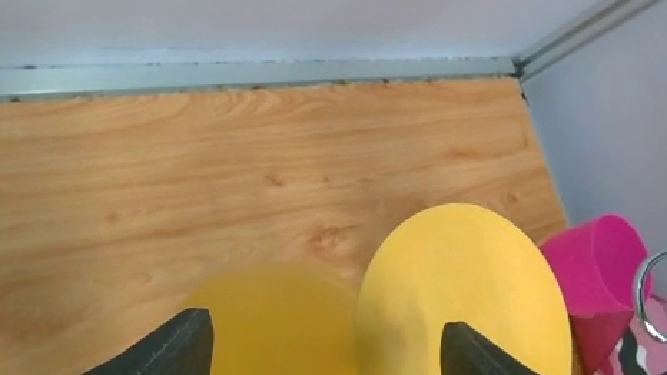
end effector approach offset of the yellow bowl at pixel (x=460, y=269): 16 millimeters.
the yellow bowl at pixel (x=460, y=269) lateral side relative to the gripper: Right.
